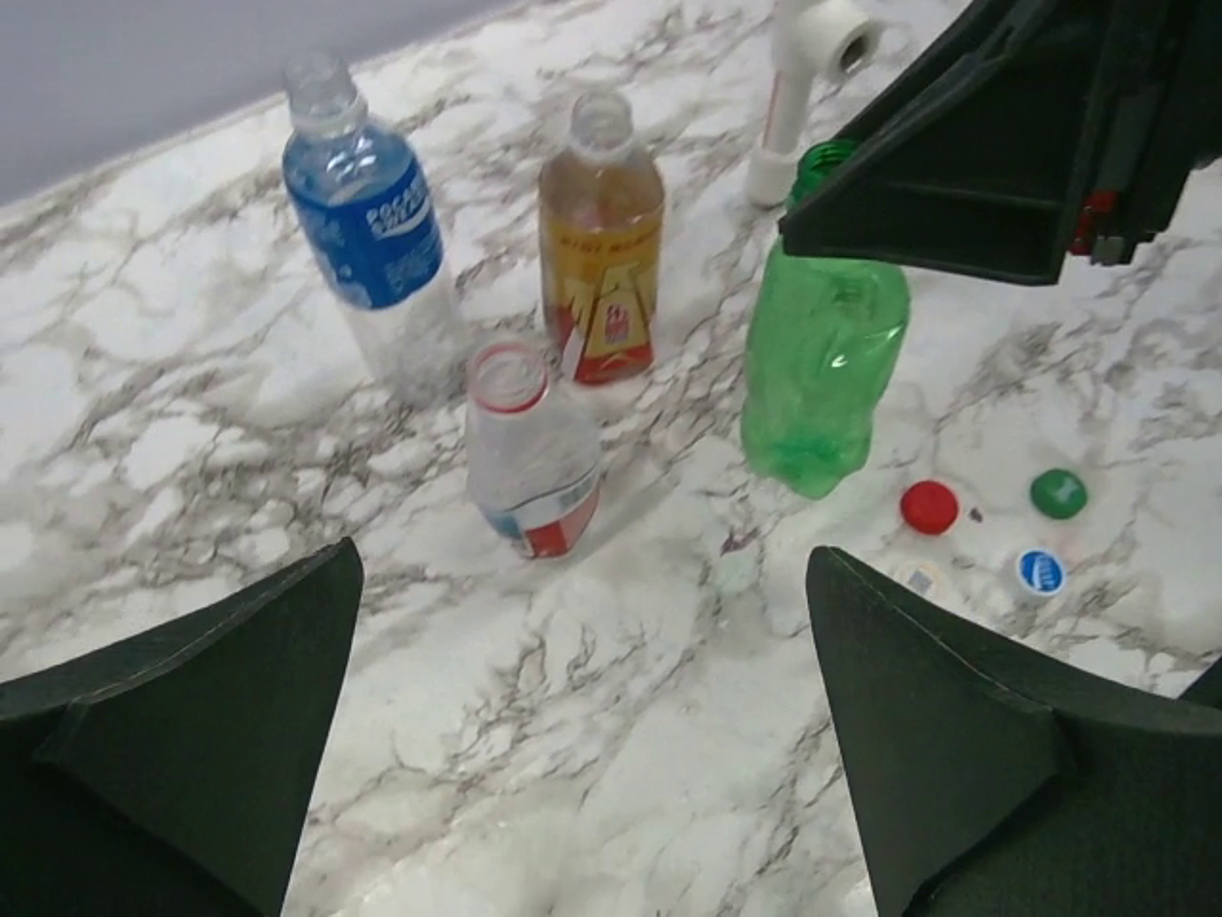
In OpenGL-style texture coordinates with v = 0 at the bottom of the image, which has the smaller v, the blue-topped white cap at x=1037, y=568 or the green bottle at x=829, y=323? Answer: the blue-topped white cap
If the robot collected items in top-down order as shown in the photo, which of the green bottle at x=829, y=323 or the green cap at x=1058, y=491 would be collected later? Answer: the green cap
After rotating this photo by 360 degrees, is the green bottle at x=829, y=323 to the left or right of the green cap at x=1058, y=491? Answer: left
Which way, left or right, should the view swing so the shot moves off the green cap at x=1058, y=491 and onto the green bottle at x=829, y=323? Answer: left
